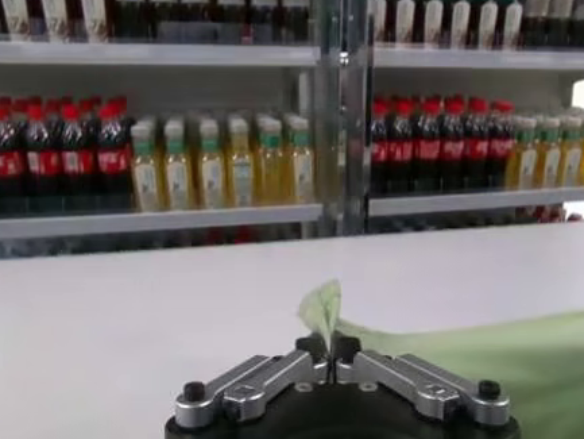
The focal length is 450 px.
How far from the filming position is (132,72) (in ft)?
4.058

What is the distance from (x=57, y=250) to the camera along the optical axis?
45.24 inches

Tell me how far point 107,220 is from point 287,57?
53.9cm

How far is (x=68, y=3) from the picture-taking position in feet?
3.056

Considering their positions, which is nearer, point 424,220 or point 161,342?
point 161,342

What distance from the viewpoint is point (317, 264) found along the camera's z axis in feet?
1.697

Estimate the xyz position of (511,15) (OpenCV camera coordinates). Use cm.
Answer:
(55.4, -51.1, 112.1)

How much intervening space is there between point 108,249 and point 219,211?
0.390 m

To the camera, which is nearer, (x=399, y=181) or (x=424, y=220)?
(x=399, y=181)

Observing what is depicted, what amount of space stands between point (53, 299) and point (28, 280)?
64mm

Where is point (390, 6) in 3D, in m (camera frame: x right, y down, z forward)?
(0.235, -0.505, 1.068)

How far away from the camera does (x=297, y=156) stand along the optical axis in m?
1.061

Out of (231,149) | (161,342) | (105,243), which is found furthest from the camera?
(105,243)

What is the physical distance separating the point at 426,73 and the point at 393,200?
53.4cm

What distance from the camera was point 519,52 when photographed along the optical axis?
1.114 metres

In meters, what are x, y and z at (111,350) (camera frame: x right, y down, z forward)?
(-0.142, 0.103, 0.347)

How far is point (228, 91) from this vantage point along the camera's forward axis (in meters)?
1.320

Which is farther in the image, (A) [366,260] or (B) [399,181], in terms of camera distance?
(B) [399,181]

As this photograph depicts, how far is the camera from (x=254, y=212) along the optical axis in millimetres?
1046

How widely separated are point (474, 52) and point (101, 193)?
943mm

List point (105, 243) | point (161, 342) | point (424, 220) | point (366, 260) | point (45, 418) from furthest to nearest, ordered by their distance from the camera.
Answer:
point (424, 220) > point (105, 243) > point (366, 260) > point (161, 342) > point (45, 418)

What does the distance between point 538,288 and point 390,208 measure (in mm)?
667

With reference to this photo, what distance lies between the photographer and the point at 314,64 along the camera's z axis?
102.0 cm
